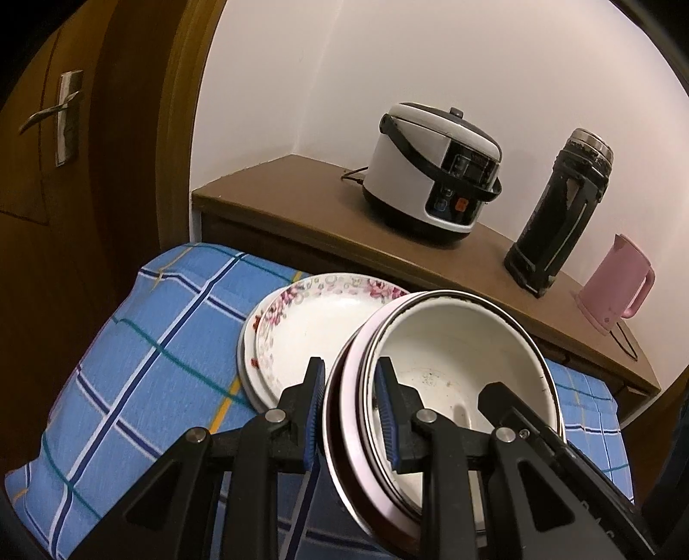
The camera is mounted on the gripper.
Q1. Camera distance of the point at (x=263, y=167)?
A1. 49.0 cm.

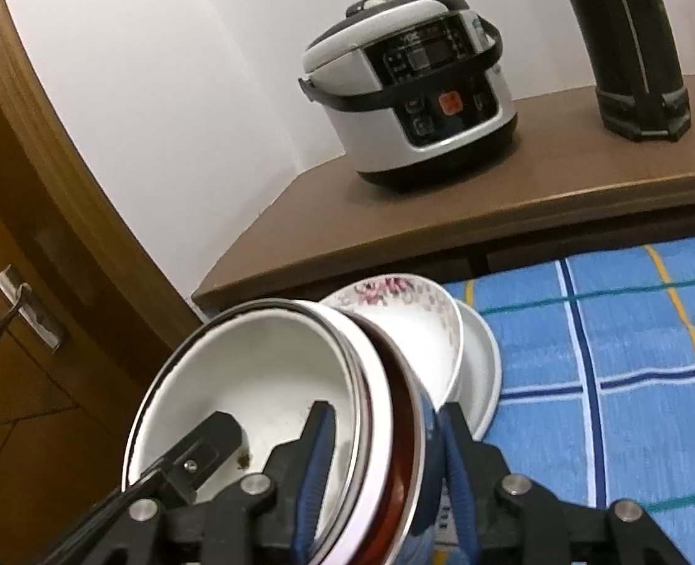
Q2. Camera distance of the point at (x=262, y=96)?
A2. 69.6 cm.

